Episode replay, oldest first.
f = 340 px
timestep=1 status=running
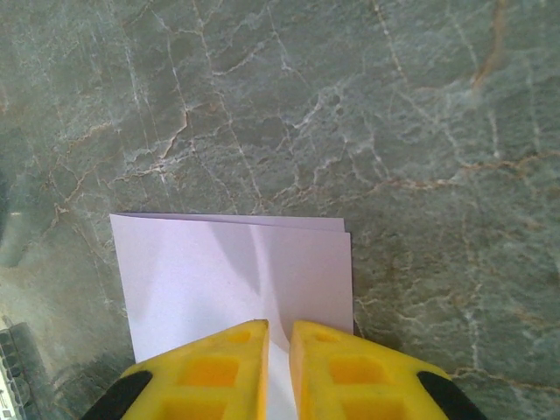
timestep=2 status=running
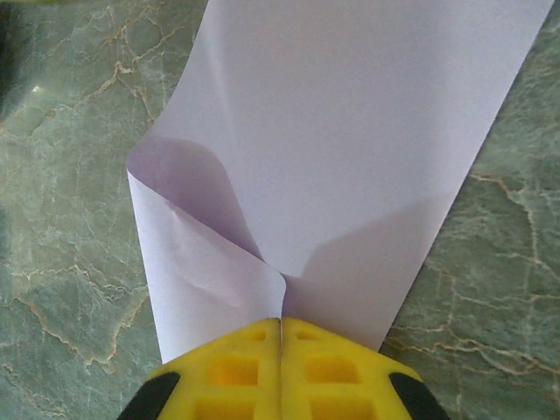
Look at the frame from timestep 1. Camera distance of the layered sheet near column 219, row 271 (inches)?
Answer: 4.2 in
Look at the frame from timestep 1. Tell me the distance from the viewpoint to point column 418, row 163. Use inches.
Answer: 2.7 in
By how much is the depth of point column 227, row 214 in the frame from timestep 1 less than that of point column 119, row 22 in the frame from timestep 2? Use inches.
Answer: 1.8 in
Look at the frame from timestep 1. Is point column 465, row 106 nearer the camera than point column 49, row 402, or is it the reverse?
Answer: Point column 465, row 106
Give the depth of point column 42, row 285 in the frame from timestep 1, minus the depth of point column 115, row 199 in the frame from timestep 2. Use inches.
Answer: 2.1 in
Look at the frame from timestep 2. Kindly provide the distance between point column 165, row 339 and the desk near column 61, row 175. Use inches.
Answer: 4.1 in
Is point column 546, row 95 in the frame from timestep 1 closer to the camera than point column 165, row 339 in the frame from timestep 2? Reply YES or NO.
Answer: YES
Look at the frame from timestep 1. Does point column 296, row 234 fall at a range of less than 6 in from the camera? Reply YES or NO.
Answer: YES
